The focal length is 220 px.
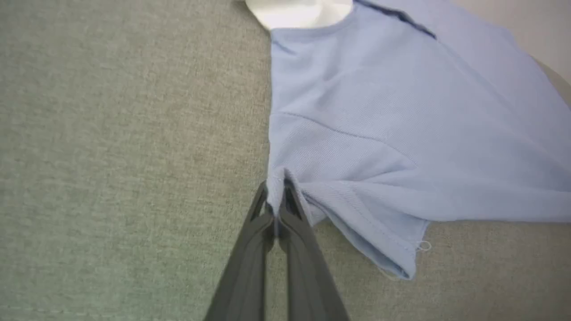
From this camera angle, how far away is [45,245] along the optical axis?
0.098m

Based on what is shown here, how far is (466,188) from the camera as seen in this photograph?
0.161 metres

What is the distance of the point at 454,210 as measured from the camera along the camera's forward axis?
153mm

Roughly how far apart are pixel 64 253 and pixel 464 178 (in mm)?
253

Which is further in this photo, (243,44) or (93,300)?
(243,44)

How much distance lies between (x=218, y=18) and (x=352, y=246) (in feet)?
0.593

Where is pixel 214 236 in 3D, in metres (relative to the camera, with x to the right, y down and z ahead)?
(-0.037, 0.044, 0.117)

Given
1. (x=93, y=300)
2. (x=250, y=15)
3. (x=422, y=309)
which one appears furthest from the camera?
(x=250, y=15)

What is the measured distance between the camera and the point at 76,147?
0.109m

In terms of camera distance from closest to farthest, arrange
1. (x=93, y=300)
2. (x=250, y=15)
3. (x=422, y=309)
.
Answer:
1. (x=93, y=300)
2. (x=422, y=309)
3. (x=250, y=15)

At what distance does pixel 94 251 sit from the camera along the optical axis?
0.101 metres

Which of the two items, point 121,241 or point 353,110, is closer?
point 121,241

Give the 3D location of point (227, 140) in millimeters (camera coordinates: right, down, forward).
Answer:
(-34, -9, 132)

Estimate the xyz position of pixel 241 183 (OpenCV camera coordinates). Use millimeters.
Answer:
(-25, 17, 128)

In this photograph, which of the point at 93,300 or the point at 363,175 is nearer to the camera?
the point at 93,300

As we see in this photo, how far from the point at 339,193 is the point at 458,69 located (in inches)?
7.23

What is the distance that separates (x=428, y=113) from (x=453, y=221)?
0.277ft

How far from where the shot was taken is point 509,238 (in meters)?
0.159

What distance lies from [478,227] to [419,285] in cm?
6.8

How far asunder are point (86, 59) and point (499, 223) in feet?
0.994

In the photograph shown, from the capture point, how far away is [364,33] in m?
0.181

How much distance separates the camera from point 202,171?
12.3 cm

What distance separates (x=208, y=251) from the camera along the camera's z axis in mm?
115
